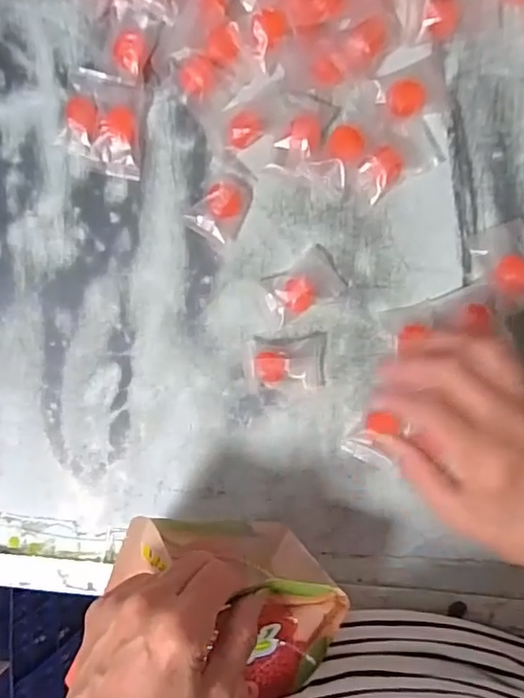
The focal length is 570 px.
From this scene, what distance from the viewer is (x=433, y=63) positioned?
0.386 m

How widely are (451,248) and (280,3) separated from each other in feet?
0.574

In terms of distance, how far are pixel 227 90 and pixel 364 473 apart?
260 mm

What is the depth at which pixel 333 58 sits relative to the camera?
0.375 metres

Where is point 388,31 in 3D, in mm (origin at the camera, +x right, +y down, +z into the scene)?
(74, -185, 387)

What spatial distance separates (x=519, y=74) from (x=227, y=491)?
31.1cm

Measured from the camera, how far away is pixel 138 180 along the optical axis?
0.397m

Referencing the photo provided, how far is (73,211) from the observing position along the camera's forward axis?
0.401 m

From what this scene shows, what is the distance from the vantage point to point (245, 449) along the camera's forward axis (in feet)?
1.241

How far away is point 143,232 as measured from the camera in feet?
1.296

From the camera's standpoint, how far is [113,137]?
38.9 centimetres

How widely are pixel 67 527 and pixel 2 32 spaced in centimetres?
33.7

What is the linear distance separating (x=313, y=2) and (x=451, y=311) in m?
0.196

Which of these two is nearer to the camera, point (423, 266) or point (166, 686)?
point (166, 686)

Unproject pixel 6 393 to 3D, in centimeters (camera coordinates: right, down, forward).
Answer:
(-18.2, 3.4, 39.5)

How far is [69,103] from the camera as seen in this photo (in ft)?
1.287

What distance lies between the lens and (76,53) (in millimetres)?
408

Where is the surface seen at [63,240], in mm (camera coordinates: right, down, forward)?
(-137, -70, 400)

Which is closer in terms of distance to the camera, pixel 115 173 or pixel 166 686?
pixel 166 686

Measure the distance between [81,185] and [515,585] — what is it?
0.387 meters

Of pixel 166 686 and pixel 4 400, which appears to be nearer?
pixel 166 686
